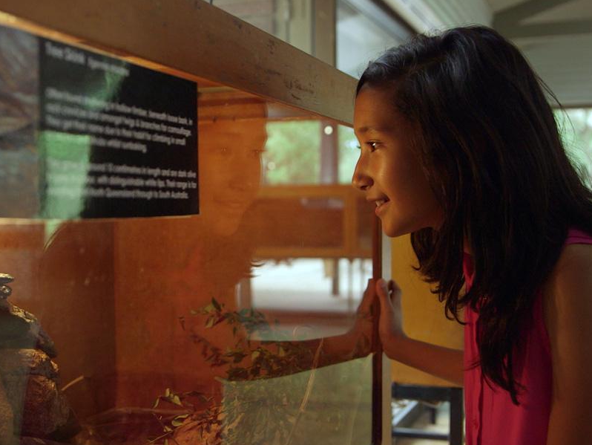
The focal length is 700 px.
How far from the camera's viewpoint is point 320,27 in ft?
13.1

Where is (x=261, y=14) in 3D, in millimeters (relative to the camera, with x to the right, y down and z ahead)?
(-181, -1087, 3670)

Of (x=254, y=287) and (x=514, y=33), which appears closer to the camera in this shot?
(x=254, y=287)

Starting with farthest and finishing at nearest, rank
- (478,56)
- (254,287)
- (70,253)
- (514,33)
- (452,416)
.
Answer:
(514,33) → (452,416) → (254,287) → (478,56) → (70,253)

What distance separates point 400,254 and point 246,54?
131 cm

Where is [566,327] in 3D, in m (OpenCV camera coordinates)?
(0.40, 0.15, 1.04)

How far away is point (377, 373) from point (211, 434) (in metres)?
0.76

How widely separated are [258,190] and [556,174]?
520 millimetres

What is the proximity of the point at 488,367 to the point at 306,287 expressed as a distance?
546mm

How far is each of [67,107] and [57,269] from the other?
0.86 ft

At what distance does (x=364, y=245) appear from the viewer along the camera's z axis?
67.9 inches

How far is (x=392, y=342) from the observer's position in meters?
1.65

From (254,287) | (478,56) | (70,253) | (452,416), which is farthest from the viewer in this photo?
(452,416)

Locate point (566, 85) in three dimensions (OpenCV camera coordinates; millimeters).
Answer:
(2782, -1405, 7289)

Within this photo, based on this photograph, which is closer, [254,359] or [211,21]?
[211,21]

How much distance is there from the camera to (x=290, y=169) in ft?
5.58

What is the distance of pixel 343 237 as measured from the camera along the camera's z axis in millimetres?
1717

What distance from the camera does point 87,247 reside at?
2.84 ft

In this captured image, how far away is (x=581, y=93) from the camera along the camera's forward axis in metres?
7.20

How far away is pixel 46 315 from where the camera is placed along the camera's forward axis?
2.95 ft

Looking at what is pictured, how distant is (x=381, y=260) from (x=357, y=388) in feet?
1.08

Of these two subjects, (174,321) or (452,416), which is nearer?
(174,321)

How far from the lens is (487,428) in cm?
126
